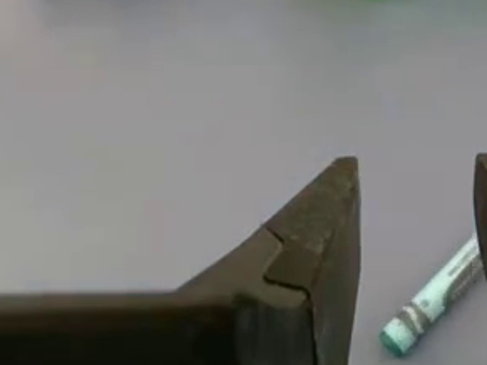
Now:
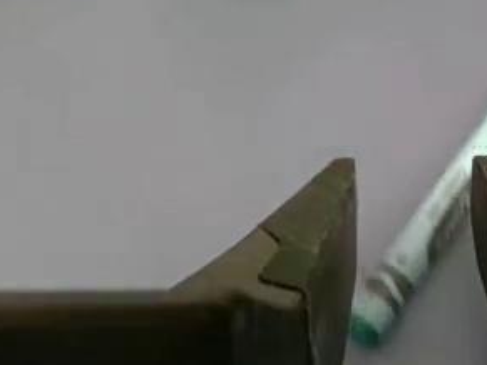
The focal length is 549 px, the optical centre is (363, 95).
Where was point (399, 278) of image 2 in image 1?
[421, 315]
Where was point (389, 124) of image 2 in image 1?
[436, 192]
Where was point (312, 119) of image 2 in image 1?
[380, 180]
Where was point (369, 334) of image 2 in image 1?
[395, 350]
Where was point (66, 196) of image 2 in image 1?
[207, 215]
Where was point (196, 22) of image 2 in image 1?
[305, 85]
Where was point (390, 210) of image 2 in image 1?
[425, 261]
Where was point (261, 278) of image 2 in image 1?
on the gripper
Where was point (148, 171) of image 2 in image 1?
[262, 204]
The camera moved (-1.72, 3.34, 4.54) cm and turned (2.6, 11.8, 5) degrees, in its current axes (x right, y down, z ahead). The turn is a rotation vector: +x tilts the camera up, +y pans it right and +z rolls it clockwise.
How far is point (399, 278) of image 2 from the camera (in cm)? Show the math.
Match in image 1: (421, 315)
Lens distortion: small
Corrected for the turn = (421, 315) rotated by (-2.6, -11.8, -5) degrees = (328, 342)
Disparity in x = 328 - 399 = -71 px
Pixels from centre = 328 - 363 = -35 px
Depth = (focal length * move right - pixels from centre * move ahead) / disparity = (549 * (-1.72) - (-35) * 4.54) / (-71) = (-944.28 - (-158.9)) / (-71) = -785.38 / (-71) = 11.1 cm
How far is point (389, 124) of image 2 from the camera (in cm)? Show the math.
Match in image 1: (436, 192)
Lens distortion: small
Corrected for the turn = (436, 192) rotated by (-2.6, -11.8, -5) degrees = (332, 215)
Disparity in y = 215 - 124 = 91 px
Pixels from centre = 215 - 95 = 120 px
Depth = (focal length * move down - pixels from centre * move ahead) / disparity = (549 * 3.34 - 120 * 4.54) / 91 = (1833.66 - 544.8) / 91 = 1288.86 / 91 = 14.2 cm
